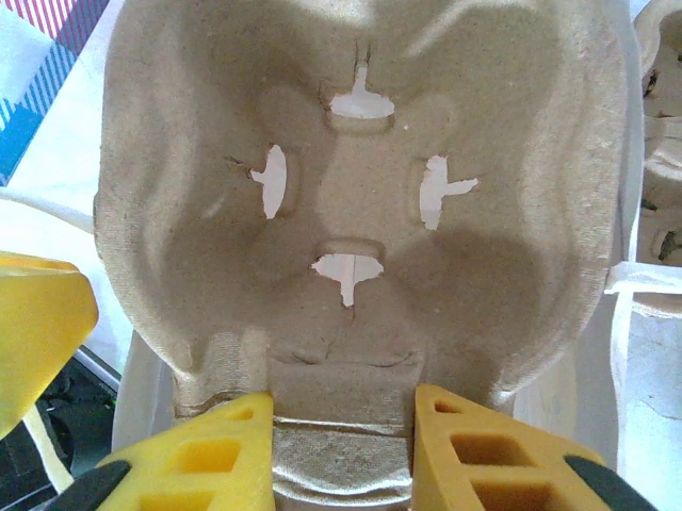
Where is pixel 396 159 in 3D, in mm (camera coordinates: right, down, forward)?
(17, -28, 120)

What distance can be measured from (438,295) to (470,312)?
11 mm

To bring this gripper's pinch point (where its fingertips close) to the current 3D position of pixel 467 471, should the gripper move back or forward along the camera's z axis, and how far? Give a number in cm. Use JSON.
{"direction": "back", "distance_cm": 3.3}

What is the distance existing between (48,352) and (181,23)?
7.9cm

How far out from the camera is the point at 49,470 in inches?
11.56

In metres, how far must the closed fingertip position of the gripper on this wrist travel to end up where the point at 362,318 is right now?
0.022

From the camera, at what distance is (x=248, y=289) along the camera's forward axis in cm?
10.6

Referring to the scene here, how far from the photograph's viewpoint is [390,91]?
4.47 inches

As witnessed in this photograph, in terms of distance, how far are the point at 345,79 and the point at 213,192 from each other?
0.047 m

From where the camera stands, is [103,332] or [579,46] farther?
[103,332]

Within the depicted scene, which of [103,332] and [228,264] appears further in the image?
[103,332]

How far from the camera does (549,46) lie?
0.271ft

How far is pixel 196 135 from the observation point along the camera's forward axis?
0.092m

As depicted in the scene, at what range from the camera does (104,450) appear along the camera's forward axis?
36.4 centimetres

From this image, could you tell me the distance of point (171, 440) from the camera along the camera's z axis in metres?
0.070

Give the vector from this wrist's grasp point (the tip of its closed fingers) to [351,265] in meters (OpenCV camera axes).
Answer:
(0.003, -0.033, 0.026)

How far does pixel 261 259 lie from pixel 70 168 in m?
0.442

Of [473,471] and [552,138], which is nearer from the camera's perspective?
[473,471]

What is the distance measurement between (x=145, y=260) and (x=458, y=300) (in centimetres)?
7.2

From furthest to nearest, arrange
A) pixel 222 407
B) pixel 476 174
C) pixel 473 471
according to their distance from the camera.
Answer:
pixel 476 174, pixel 222 407, pixel 473 471

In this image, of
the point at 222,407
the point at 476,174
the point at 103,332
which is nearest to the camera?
the point at 222,407

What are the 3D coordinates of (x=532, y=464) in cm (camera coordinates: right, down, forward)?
(2.9, 3.1, 6.1)

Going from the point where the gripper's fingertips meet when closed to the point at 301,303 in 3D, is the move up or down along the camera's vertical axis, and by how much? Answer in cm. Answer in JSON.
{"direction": "up", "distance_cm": 2.3}

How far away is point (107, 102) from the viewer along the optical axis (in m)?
0.080

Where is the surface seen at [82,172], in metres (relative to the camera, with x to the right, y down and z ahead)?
(-0.274, -0.091, 0.449)

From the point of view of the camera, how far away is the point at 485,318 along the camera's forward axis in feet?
0.313

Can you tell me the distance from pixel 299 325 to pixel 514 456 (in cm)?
5.1
